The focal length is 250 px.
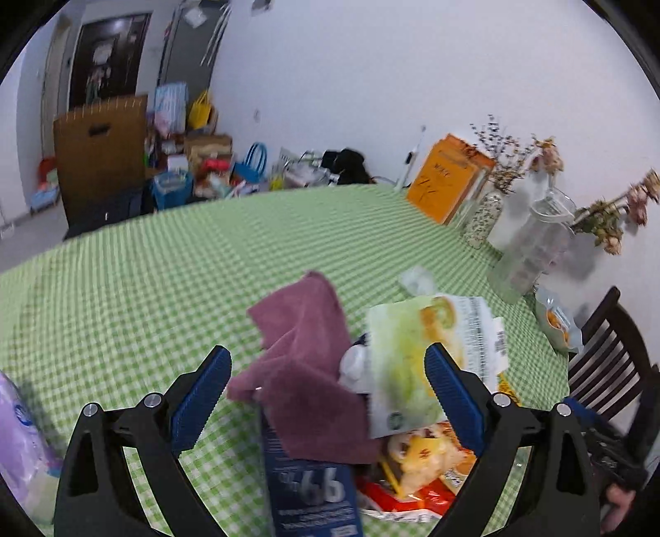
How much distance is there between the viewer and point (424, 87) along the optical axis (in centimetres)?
67.0

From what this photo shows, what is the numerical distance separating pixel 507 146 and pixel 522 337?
514mm

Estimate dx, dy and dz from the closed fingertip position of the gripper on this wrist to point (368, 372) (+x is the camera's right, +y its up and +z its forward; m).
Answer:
(0.031, -0.032, 0.040)

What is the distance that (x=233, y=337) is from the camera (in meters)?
0.246

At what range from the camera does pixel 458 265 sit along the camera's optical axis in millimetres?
524

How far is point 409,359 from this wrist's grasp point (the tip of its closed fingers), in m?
0.086

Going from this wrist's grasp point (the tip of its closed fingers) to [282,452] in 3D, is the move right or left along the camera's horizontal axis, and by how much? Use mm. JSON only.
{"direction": "left", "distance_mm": 27}

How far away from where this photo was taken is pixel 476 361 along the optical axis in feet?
0.666

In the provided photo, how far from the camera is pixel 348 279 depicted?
1.213 feet

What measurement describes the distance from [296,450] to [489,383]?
0.195 meters

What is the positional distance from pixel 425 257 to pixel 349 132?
0.770 metres

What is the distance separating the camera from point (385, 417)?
0.525 ft

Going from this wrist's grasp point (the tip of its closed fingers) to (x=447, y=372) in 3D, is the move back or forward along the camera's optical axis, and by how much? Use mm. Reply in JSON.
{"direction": "back", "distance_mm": 43}

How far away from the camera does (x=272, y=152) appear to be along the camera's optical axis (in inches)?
54.72

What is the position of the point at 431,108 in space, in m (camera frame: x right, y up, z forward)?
(0.367, 0.591, 0.690)

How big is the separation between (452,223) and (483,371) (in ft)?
1.932

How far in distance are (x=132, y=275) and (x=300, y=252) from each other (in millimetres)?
246

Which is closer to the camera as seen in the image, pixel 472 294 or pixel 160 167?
pixel 472 294

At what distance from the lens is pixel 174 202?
3.866 feet

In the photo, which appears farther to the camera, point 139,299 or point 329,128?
point 329,128

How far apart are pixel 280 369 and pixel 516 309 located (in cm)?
59.0

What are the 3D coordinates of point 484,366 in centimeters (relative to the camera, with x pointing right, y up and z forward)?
(15.6, -8.8, 20.6)

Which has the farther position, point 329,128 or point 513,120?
point 329,128

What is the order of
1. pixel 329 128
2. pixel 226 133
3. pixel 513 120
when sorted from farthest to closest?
pixel 226 133 > pixel 329 128 > pixel 513 120

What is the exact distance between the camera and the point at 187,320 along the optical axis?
9.46 inches

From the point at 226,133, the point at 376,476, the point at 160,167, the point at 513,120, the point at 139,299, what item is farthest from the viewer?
the point at 226,133

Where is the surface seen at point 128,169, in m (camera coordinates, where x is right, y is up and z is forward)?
(-0.711, 0.388, 0.642)
